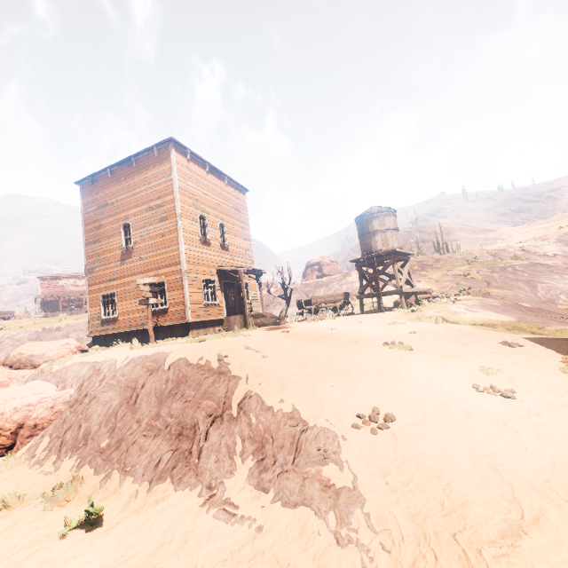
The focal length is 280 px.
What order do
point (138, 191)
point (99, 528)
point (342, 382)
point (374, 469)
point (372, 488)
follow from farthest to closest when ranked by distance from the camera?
point (138, 191), point (342, 382), point (99, 528), point (374, 469), point (372, 488)

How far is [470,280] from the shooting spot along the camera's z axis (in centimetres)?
2509

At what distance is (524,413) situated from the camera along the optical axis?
17.1ft

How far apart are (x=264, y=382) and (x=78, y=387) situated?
6.75 meters

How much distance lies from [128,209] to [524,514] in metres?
19.8

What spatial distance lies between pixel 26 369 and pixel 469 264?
1383 inches

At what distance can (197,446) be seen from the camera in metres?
5.59

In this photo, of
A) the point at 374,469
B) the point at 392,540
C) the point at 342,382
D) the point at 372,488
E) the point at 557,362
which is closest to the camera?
the point at 392,540

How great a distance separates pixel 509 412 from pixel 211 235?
16.4 meters

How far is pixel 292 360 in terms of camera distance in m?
7.98

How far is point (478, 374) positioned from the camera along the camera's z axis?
7.09 meters

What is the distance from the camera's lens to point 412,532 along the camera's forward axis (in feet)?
10.4

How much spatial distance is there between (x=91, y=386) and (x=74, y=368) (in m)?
2.32

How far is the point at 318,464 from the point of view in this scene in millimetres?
4418

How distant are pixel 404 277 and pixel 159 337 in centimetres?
1445

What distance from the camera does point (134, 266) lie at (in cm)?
1670

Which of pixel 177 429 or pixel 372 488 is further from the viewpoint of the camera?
pixel 177 429

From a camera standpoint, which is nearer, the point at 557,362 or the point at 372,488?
the point at 372,488

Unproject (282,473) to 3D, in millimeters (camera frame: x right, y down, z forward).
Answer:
(-21, 3052, 4574)

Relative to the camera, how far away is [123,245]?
1712 cm

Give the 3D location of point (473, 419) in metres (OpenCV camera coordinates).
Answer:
(3.39, 2.42, 5.07)

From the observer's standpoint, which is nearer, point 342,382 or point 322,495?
point 322,495

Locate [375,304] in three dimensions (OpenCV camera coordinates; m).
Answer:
(8.17, 1.85, 25.25)
